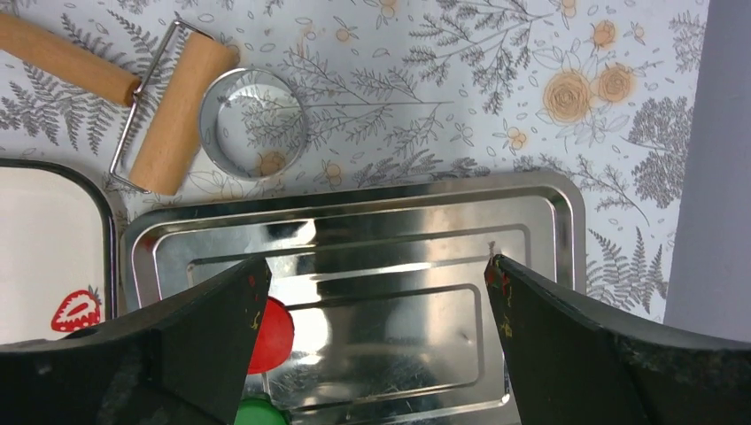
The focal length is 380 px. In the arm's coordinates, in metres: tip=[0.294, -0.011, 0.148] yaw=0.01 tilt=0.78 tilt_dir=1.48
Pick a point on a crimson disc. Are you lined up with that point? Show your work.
Crimson disc: pixel (275, 328)
Going straight down, the gripper lands at: (360, 221)
Offset right in the picture ≈ -0.065 m
Offset up in the picture ≈ -0.079 m
Picture right, in the arm's axes = (cos(yaw), sin(yaw)) = (cos(0.01), sin(0.01)) = (1.000, 0.010)
Picture up, in the arm's axes = (-sin(yaw), cos(yaw)) = (-0.010, 1.000)
Move = offset right × picture right + offset up × picture up = -0.065 × (1.000, 0.010) + (-0.079) × (-0.010, 1.000) = (-0.064, -0.080) m
Target = tip + move = (0.294, -0.011) + (-0.064, -0.080) = (0.230, -0.091) m
Distance to move = √((-0.064)² + (-0.080)²) = 0.102 m
Lined up (within 0.02 m)? 0.102 ≥ 0.02, so no
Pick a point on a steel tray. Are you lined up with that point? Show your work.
Steel tray: pixel (398, 222)
Going straight down, the gripper lands at: (360, 221)
Offset right in the picture ≈ 0.030 m
Offset up in the picture ≈ -0.001 m
Picture right, in the arm's axes = (cos(yaw), sin(yaw)) = (cos(0.01), sin(0.01)) = (1.000, 0.010)
Picture up, in the arm's axes = (-sin(yaw), cos(yaw)) = (-0.010, 1.000)
Move = offset right × picture right + offset up × picture up = 0.030 × (1.000, 0.010) + (-0.001) × (-0.010, 1.000) = (0.030, -0.001) m
Target = tip + move = (0.294, -0.011) + (0.030, -0.001) = (0.324, -0.012) m
Distance to move = √(0.030² + (-0.001)²) = 0.030 m
Lined up (within 0.02 m)? 0.030 ≥ 0.02, so no
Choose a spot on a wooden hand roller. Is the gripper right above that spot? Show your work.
Wooden hand roller: pixel (172, 116)
Going straight down, the gripper lands at: (360, 221)
Offset right in the picture ≈ -0.120 m
Offset up in the picture ≈ 0.073 m
Picture right, in the arm's axes = (cos(yaw), sin(yaw)) = (cos(0.01), sin(0.01)) = (1.000, 0.010)
Picture up, in the arm's axes = (-sin(yaw), cos(yaw)) = (-0.010, 1.000)
Move = offset right × picture right + offset up × picture up = -0.120 × (1.000, 0.010) + 0.073 × (-0.010, 1.000) = (-0.121, 0.072) m
Target = tip + move = (0.294, -0.011) + (-0.121, 0.072) = (0.173, 0.061) m
Distance to move = √((-0.121)² + 0.072²) = 0.141 m
Lined up (within 0.02 m)? 0.141 ≥ 0.02, so no
